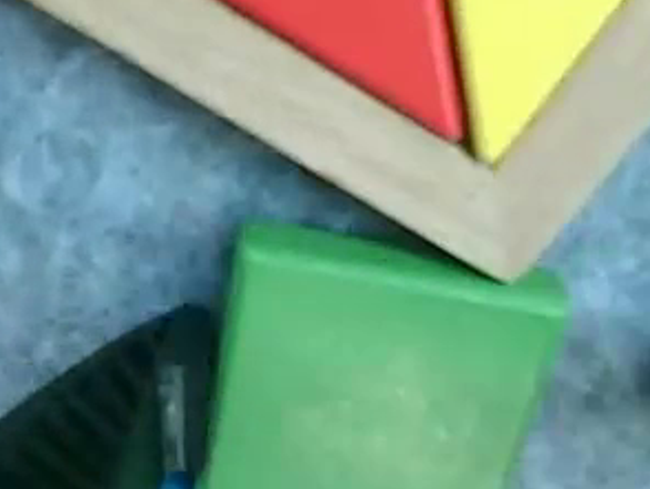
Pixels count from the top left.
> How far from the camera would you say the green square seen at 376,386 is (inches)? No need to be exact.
4
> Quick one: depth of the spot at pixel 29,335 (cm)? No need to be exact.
12
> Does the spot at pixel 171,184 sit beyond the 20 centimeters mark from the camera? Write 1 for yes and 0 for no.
0
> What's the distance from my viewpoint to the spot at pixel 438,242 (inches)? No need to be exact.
4
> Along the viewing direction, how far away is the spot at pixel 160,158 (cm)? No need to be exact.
11
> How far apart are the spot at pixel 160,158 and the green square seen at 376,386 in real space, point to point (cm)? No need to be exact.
3
